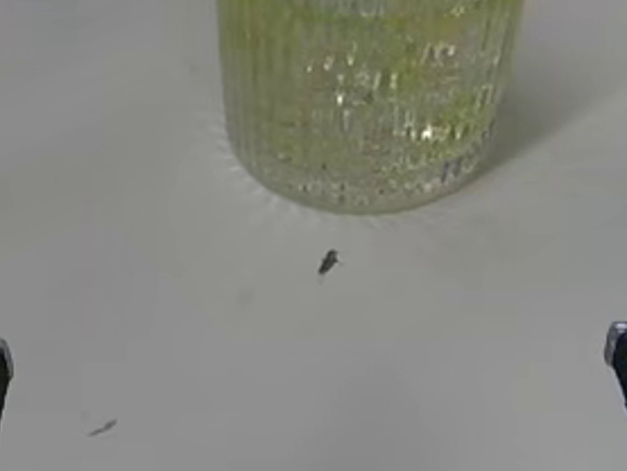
From where this photo was taken, how far away is the surface at [270, 220]? Tell me briefly.
Answer:
21 centimetres or so.
Quick one: depth of the surface at [302, 155]? Answer in a sentence.
Answer:
The depth is 21 centimetres.
Find the distance between the surface at [453, 365] and the camera. Tell me briefly.
Answer:
19 centimetres.
which of the surface at [200, 168] and the surface at [186, 358] does the camera see from farther away
Tell me briefly.
Answer:
The surface at [200, 168], I'd say.
